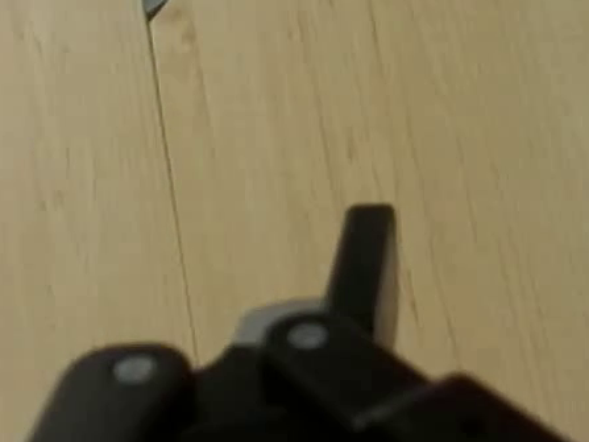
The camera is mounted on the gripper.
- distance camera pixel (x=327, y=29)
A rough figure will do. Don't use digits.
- Three hundred sixty-eight millimetres.
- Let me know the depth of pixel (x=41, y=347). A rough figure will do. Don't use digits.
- Five hundred twenty-six millimetres.
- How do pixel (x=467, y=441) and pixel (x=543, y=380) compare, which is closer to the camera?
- Pixel (x=467, y=441).
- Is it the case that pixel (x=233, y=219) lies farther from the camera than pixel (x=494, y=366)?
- Yes.
